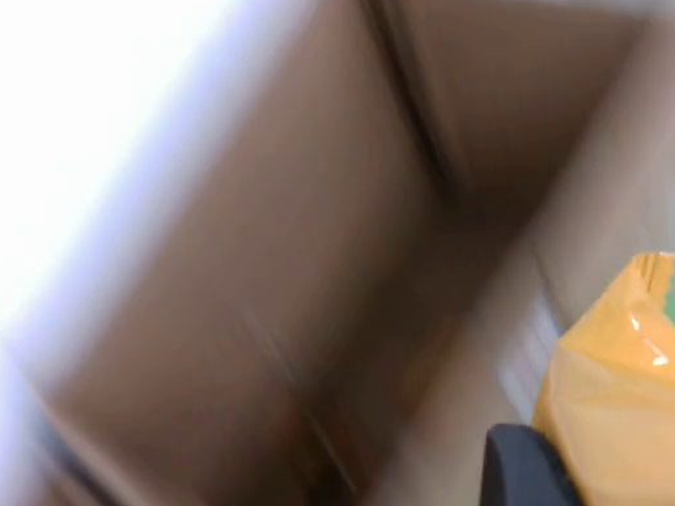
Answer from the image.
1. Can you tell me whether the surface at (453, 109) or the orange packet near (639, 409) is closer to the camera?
orange packet near (639, 409)
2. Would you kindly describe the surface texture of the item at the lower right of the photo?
Its surface is shiny and creased, like plastic wrapping.
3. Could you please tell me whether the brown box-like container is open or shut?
The brown box-like container is open.
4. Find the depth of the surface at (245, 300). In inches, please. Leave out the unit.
17.4
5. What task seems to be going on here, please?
Picking up or placing a packet
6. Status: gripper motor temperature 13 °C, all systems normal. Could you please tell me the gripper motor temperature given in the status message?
The gripper motor temperature is 13 °C.
